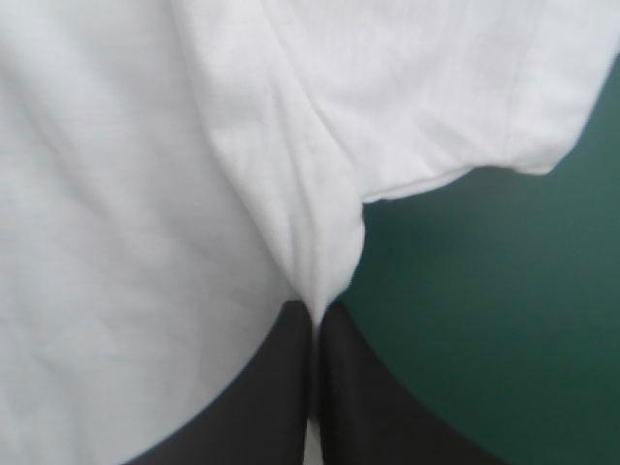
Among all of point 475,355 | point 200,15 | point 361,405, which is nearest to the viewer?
point 361,405

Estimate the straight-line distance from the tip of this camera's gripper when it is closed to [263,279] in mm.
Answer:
21

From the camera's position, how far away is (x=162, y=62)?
121mm

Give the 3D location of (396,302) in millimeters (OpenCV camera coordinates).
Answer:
(29, 31, 162)

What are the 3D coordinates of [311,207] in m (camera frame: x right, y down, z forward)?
(0.001, -0.001, 0.116)

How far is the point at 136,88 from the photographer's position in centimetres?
12.3

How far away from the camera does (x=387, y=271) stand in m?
0.159

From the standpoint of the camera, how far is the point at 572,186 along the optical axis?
0.493ft

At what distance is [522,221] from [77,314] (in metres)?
0.136

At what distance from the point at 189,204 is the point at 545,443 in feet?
0.495

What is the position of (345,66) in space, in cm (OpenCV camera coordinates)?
(0.9, -3.4, 11.4)

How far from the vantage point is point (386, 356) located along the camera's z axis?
16.6 centimetres

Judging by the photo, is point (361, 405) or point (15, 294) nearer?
point (361, 405)

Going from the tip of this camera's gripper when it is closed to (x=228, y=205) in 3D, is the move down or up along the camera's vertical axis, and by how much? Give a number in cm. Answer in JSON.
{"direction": "up", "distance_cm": 3.3}

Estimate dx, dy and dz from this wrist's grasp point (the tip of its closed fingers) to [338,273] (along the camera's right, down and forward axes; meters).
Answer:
(0.006, -0.016, -0.004)

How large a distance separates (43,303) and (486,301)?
0.442ft

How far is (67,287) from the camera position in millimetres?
131

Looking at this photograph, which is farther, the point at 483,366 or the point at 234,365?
the point at 483,366

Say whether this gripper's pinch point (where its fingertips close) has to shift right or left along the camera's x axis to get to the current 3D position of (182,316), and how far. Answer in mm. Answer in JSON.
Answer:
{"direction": "left", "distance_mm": 37}

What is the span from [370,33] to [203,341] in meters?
0.093

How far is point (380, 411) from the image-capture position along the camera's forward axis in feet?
0.239

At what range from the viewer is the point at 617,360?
0.537ft

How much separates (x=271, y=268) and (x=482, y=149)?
63 mm

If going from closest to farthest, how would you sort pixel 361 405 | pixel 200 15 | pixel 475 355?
pixel 361 405 → pixel 200 15 → pixel 475 355

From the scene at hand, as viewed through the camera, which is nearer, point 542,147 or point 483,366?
point 542,147

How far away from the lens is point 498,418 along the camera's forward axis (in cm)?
17.1
